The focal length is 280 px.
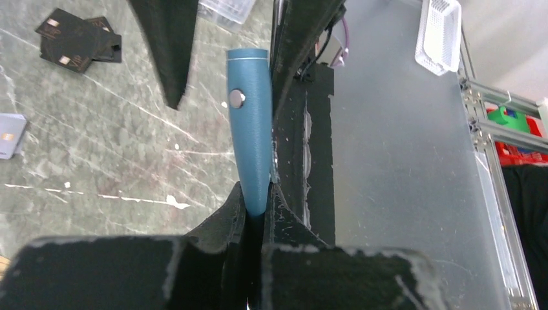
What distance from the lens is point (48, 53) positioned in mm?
385

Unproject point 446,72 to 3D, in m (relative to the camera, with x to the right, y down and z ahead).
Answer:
(0.421, -0.206, 0.671)

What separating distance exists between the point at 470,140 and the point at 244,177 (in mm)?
735

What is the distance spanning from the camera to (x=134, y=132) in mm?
398

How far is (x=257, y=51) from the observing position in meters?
0.09

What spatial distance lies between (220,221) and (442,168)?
628 mm

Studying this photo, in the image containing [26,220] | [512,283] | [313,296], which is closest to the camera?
[313,296]

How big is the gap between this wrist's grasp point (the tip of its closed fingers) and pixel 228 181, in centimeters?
28.1

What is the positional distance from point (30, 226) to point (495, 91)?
99.4 cm

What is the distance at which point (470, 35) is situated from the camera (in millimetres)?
1148

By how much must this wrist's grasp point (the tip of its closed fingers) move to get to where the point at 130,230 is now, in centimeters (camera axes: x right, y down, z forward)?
(-17.8, 7.7, 20.8)

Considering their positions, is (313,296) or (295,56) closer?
(313,296)

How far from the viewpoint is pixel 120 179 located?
0.37 metres

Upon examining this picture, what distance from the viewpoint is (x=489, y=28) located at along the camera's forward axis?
1.12 metres

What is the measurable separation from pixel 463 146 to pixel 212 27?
604 mm

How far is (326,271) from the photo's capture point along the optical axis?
0.03 meters

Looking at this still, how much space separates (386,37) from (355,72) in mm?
173

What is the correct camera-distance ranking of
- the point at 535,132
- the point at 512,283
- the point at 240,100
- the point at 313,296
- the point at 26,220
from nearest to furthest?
the point at 313,296, the point at 240,100, the point at 26,220, the point at 512,283, the point at 535,132

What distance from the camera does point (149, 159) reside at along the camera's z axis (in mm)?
394

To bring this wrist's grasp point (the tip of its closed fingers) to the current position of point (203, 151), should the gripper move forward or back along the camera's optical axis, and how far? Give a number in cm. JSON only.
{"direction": "forward", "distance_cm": 27.6}

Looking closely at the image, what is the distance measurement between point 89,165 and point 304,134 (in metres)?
0.33

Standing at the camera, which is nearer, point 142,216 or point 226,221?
point 226,221

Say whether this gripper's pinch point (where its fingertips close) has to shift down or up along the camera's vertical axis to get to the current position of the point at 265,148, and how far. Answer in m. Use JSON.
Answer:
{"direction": "up", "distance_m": 0.020}

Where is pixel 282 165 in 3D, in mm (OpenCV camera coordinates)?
(15, 15, 462)

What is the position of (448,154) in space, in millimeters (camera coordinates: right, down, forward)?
(386, -5, 611)

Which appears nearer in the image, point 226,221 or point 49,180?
point 226,221

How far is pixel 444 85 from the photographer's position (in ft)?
2.28
